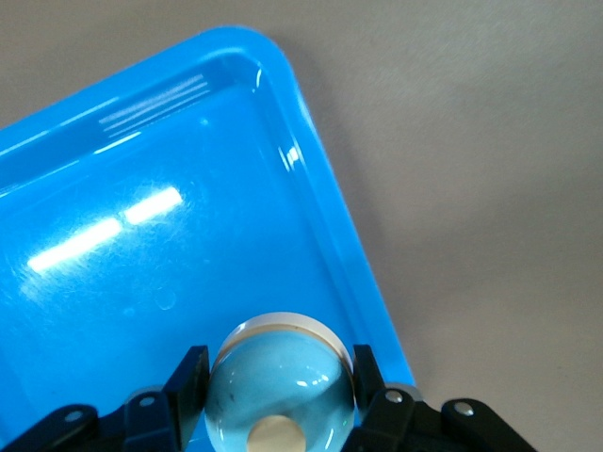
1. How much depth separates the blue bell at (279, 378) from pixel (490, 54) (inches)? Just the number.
3.4
